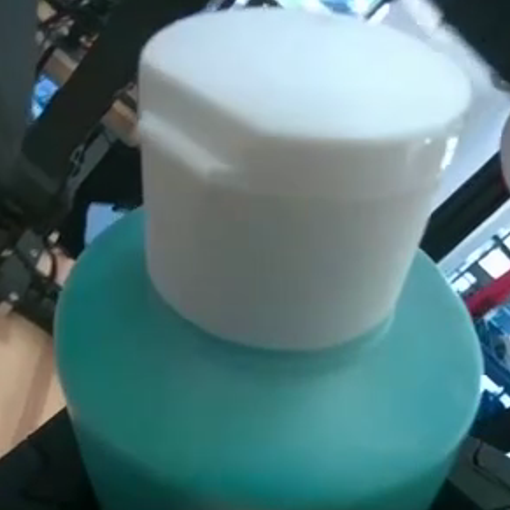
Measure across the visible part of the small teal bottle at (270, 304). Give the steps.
Actual span: about 4.6 cm
Endpoints: (60, 304), (460, 304)
Span in pixels = 460 - 60 = 400 px
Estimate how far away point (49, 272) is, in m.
0.67
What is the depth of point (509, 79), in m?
0.06
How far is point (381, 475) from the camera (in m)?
0.06
